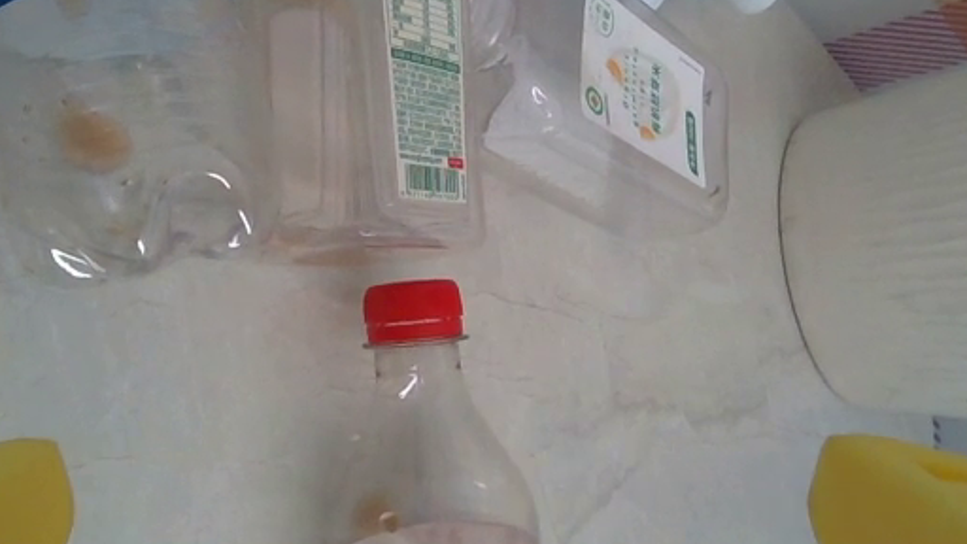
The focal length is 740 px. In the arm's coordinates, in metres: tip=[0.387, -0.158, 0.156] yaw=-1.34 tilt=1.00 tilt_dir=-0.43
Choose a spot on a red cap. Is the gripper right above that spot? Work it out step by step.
Red cap: at (420, 308)
Where the gripper would land: (67, 441)
Gap right in the picture ~ 0.079 m
Gap up in the picture ~ 0.036 m
Picture right, in the arm's axes = (cos(yaw), sin(yaw)) = (cos(-1.34), sin(-1.34)) = (0.229, -0.973)
Picture up, in the arm's axes = (-sin(yaw), cos(yaw)) = (0.973, 0.229)
Move = gap right * picture right + gap up * picture up = 0.079 * (0.229, -0.973) + 0.036 * (0.973, 0.229) = (0.053, -0.069) m
New position = tip + move = (0.387, -0.158) + (0.053, -0.069) = (0.440, -0.227) m
Length of the move = sqrt(0.053**2 + (-0.069)**2) = 0.087 m
Lined up (within 0.02 m)? 0.087 >= 0.02, so no
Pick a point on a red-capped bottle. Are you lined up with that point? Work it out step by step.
Red-capped bottle: at (433, 526)
Where the gripper would land: (67, 441)
Gap right in the picture ~ 0.081 m
Gap up in the picture ~ -0.023 m
Picture right, in the arm's axes = (cos(yaw), sin(yaw)) = (cos(-1.34), sin(-1.34)) = (0.229, -0.973)
Picture up, in the arm's axes = (-sin(yaw), cos(yaw)) = (0.973, 0.229)
Move = gap right * picture right + gap up * picture up = 0.081 * (0.229, -0.973) + (-0.023) * (0.973, 0.229) = (-0.004, -0.084) m
New position = tip + move = (0.387, -0.158) + (-0.004, -0.084) = (0.383, -0.242) m
Length of the move = sqrt((-0.004)**2 + (-0.084)**2) = 0.084 m
Lined up (within 0.02 m)? 0.084 >= 0.02, so no
